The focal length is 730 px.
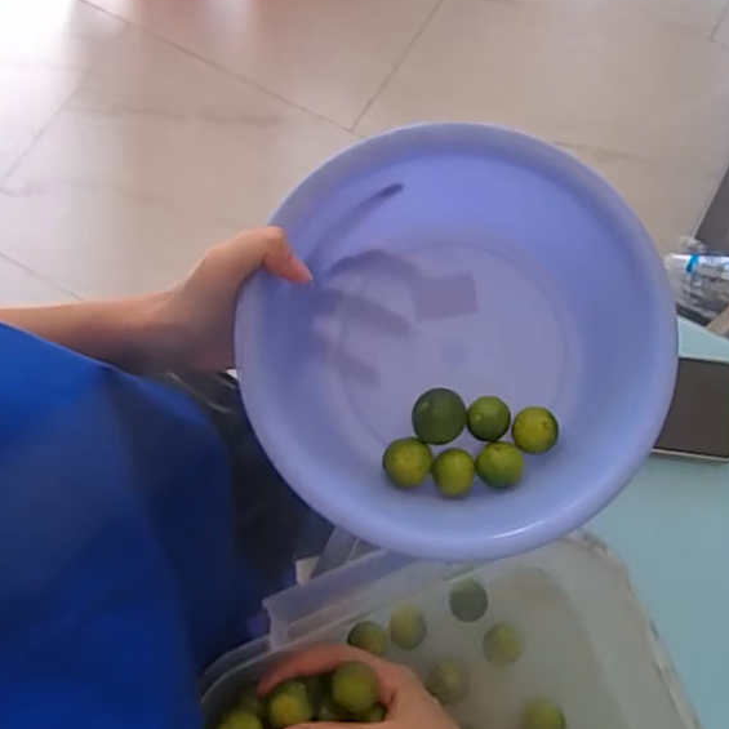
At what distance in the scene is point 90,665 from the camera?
0.272 meters

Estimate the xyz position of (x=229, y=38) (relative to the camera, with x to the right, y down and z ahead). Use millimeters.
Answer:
(-280, -703, 1574)

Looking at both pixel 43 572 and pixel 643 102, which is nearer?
pixel 43 572

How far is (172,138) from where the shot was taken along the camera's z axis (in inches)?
58.28

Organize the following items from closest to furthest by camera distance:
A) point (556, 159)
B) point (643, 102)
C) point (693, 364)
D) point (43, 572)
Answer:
point (43, 572) < point (556, 159) < point (693, 364) < point (643, 102)

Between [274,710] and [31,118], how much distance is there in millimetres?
1467

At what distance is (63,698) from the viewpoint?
0.259 m

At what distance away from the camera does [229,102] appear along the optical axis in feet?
4.935

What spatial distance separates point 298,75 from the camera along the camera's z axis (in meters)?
1.547

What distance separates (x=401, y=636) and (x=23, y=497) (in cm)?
28.8

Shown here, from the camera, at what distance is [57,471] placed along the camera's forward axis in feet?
0.961

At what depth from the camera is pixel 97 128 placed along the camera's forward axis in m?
1.499

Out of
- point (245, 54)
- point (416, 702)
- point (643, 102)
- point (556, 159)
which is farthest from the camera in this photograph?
point (245, 54)

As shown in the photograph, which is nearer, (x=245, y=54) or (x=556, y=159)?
(x=556, y=159)

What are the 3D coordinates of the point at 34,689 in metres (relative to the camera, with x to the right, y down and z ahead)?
(-0.104, 0.104, 0.253)

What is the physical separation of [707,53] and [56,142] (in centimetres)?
133.3

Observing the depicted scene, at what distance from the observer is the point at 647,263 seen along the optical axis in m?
0.373

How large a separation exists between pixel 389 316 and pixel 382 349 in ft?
0.069

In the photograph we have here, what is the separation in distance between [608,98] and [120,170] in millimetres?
977

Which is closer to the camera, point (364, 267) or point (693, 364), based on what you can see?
point (364, 267)

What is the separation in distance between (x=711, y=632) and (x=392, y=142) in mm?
488

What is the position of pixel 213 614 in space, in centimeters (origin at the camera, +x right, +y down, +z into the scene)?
(-7.8, 13.3, 41.0)

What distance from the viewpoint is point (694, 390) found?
0.534m
